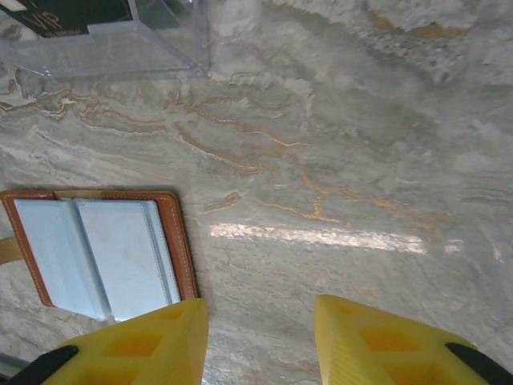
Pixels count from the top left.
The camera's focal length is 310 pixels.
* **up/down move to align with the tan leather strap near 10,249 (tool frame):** 8 cm down
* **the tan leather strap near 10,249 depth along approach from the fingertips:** 14 cm
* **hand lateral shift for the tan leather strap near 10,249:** 20 cm left
